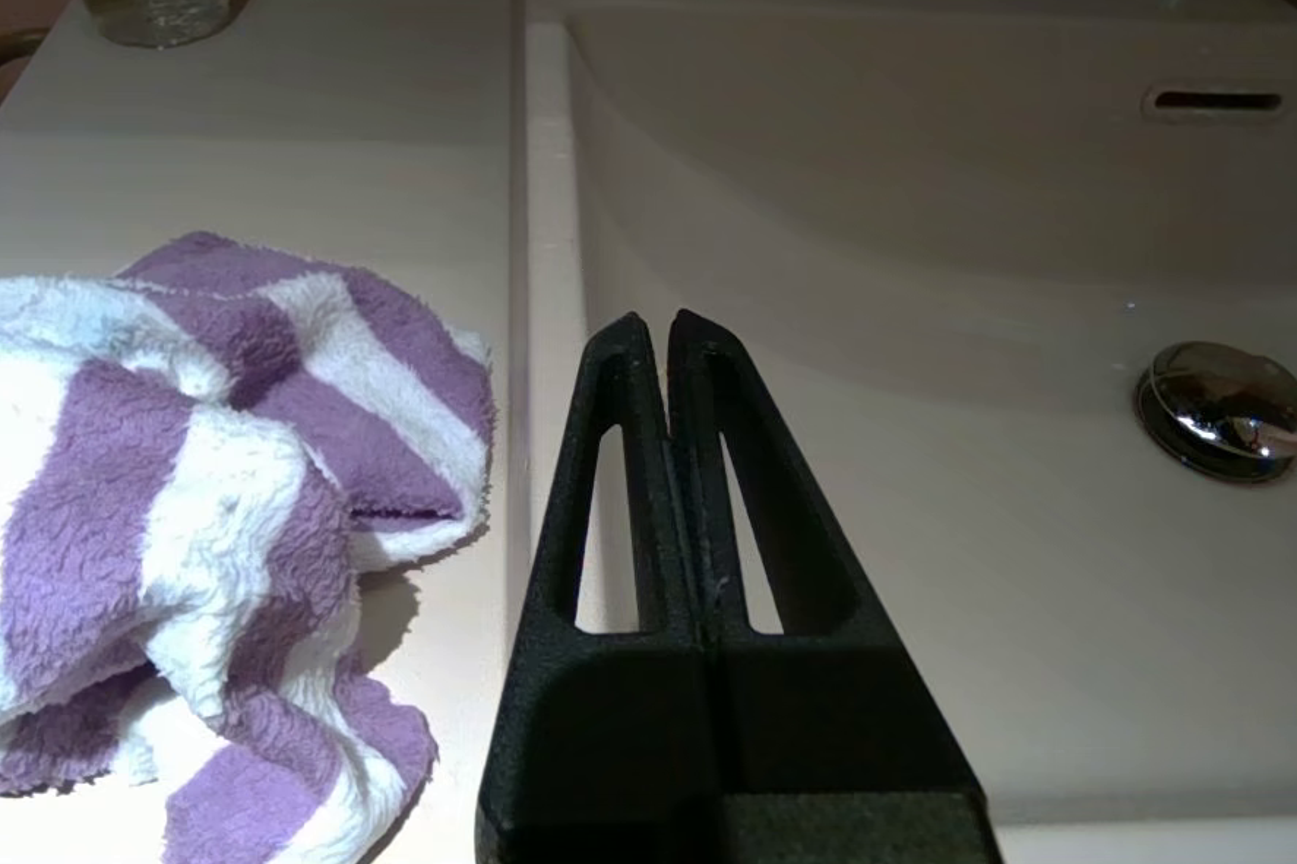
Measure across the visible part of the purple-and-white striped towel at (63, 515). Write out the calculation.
True span ≈ 12.4 cm
Opposite edges: (58, 787), (69, 278)
Apparent span = √((69 − 58)² + (787 − 278)²) = 509 px
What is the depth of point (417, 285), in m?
0.338
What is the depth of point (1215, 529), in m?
0.350
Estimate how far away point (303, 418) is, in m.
0.261
